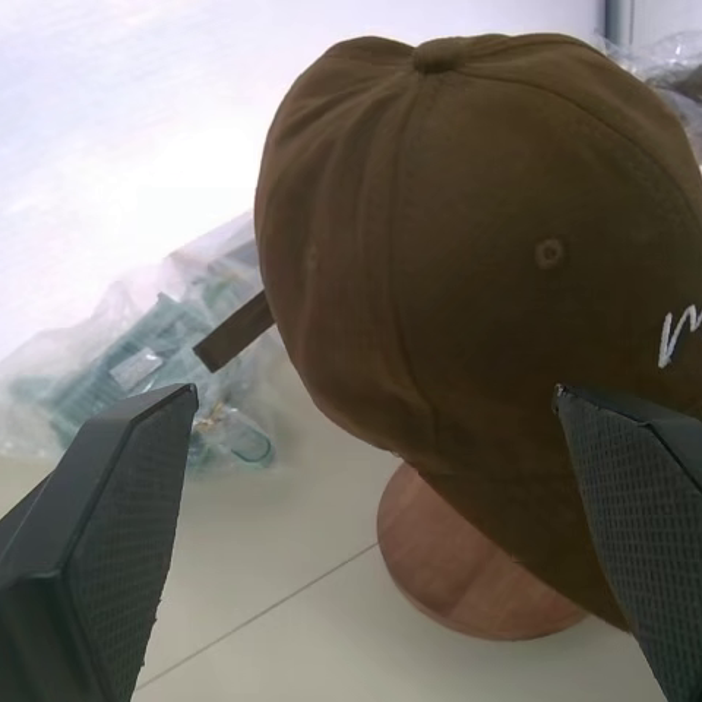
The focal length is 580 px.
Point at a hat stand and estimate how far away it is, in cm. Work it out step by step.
Pixel: (470, 563)
Endpoints: (379, 509), (534, 636)
Size in pixels = √((534 - 379)² + (636 - 509)²) = 200 px
True size ≈ 11.0 cm
Distance = focal length · true size / size in pixels = 580 · 11.0 / 200 = 31.9 cm
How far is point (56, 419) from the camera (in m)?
0.472
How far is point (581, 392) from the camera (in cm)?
10.1
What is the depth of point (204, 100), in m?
0.635
